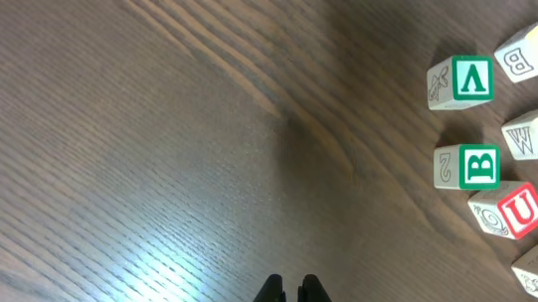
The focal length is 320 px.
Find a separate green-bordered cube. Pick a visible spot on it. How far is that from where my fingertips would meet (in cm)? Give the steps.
Where the fingertips would meet: pixel (285, 293), depth ≈ 9.5 cm
Separate green-bordered cube: pixel (479, 155), depth ≈ 21.6 cm
Forward = object depth - fingertip depth = 21.6 - 9.5 = 12.1 cm
Right of the fingertips ≈ 12.9 cm
Down from the fingertips ≈ -5.0 cm
Total distance = sqrt(forward^2 + right^2 + down^2) = sqrt(12.1^2 + 12.9^2 + (-5.0)^2) = 18.4 cm
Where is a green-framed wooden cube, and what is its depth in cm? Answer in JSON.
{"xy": [461, 75], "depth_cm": 21.4}
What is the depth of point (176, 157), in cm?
22.1
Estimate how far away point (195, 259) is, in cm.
22.3
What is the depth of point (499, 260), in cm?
25.2
